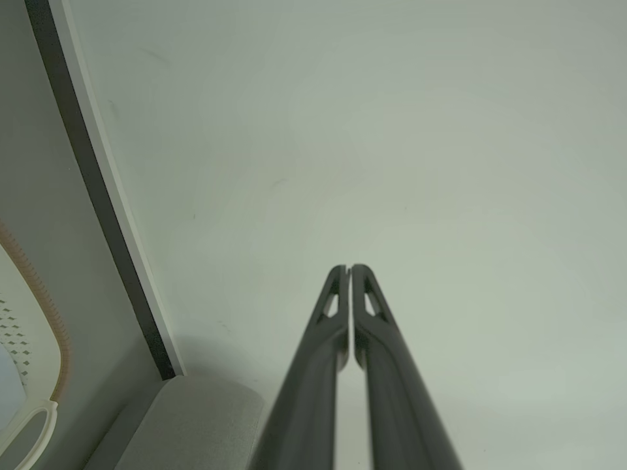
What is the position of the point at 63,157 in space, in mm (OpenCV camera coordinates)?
(-442, -137, 592)

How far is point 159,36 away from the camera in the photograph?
1.697 feet

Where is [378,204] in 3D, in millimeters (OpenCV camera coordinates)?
(125, -58, 605)

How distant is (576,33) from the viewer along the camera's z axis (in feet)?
1.467

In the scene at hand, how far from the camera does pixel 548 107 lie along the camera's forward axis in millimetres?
496

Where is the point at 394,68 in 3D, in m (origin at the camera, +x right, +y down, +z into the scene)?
(0.129, -0.265, 0.501)

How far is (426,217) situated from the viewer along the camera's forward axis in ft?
1.988

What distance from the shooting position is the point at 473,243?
24.38 inches

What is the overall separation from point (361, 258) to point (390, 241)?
69 mm

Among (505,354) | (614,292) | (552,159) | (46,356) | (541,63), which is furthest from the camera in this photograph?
(505,354)

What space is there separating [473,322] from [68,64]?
92.5 cm

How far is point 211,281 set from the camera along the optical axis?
0.725 m

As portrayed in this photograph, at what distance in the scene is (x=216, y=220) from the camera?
653mm

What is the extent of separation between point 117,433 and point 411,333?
25.46 inches

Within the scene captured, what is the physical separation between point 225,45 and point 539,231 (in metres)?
0.657

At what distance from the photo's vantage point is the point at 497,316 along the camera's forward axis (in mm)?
692

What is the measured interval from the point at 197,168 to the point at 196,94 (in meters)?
0.125

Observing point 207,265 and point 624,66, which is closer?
point 624,66

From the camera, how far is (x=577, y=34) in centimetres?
44.7

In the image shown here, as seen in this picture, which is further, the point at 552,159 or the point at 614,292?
the point at 614,292

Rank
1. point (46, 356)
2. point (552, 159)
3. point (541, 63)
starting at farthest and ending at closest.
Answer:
point (552, 159) > point (541, 63) > point (46, 356)

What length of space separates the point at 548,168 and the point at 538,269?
220 millimetres
